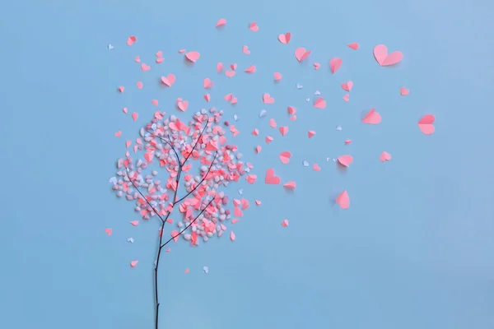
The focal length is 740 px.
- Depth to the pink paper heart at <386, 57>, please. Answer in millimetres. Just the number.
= 1213
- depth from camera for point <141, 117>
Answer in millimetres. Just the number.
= 1183
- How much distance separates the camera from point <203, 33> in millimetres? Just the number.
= 1193
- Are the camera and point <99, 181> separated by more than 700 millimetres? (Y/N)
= Y
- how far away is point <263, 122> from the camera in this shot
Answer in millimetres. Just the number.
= 1202
